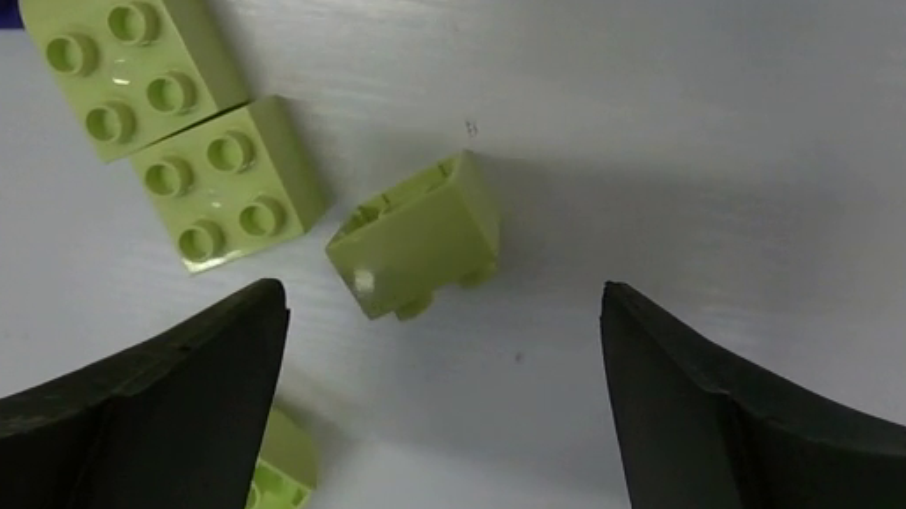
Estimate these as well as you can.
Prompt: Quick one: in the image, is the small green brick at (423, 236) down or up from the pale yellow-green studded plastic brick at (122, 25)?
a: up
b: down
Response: b

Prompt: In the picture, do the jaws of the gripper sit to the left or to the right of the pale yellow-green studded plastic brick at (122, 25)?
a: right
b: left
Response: a

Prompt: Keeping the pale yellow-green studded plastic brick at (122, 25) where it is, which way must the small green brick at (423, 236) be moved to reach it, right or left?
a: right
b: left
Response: b

